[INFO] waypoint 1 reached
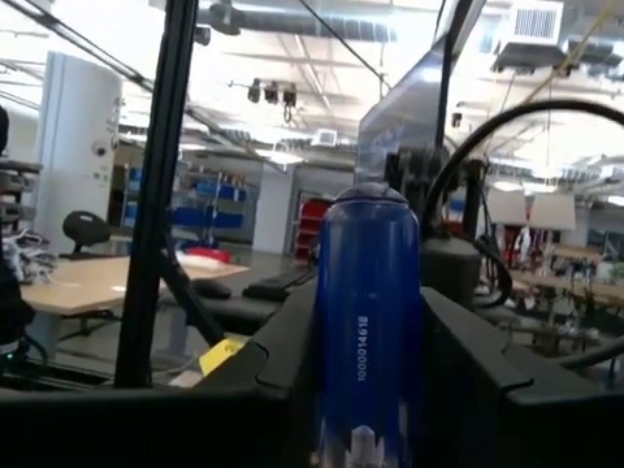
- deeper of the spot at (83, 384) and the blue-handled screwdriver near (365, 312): spot at (83, 384)
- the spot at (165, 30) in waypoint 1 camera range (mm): 590
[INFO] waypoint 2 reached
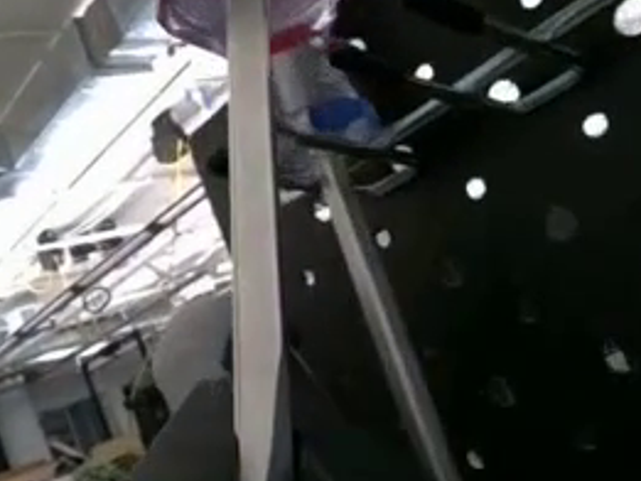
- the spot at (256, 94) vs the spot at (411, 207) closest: spot at (256, 94)
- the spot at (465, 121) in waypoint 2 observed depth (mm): 150
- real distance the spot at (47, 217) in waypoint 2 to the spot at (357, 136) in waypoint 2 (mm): 4558
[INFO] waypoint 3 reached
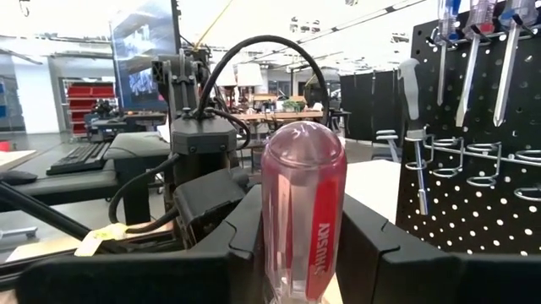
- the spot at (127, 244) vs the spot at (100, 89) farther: spot at (100, 89)
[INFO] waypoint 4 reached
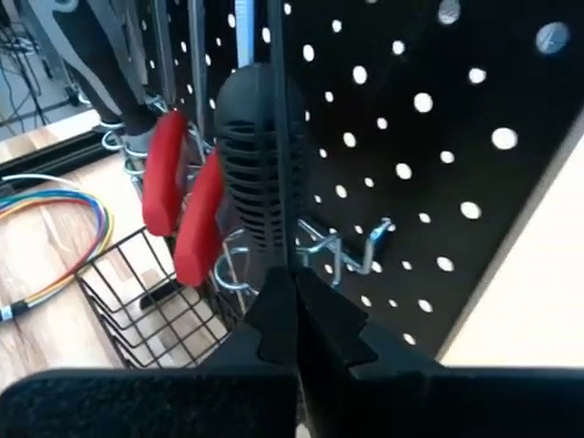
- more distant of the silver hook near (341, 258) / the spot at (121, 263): spot at (121, 263)
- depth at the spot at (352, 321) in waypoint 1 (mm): 86
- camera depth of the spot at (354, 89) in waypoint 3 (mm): 5059
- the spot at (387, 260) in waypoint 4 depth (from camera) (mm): 182
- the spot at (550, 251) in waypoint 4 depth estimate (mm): 541
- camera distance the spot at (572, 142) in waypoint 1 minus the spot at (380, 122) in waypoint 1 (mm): 2873
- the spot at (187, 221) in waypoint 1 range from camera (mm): 4689
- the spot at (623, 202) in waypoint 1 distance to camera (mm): 4107
